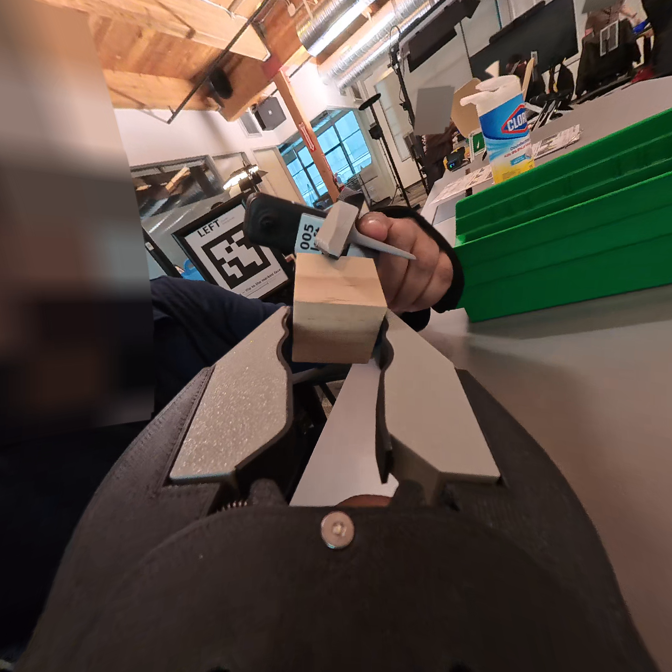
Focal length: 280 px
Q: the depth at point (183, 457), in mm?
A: 65 mm
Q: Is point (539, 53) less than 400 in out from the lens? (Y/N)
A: Y
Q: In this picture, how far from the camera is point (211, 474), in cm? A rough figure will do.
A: 6 cm
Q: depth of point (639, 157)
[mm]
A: 338 mm
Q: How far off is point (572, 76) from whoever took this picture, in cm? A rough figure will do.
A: 365 cm
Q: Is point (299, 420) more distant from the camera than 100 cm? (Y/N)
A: N
